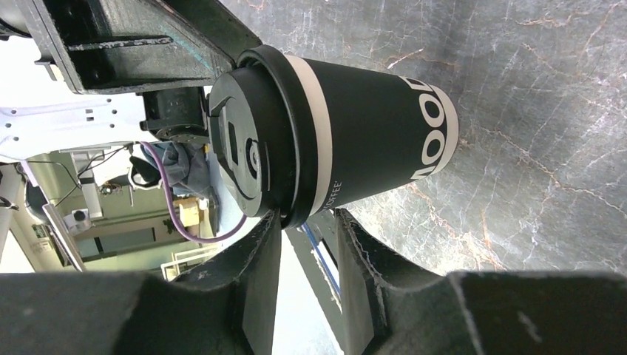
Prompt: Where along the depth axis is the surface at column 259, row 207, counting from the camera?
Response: The range from the camera to the surface at column 259, row 207 is 13.9 cm.

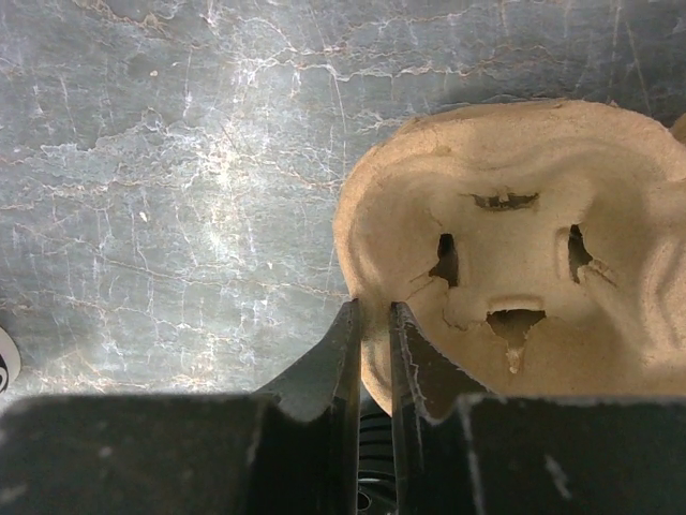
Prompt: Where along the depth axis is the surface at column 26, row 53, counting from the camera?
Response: The range from the camera to the surface at column 26, row 53 is 23.6 cm.

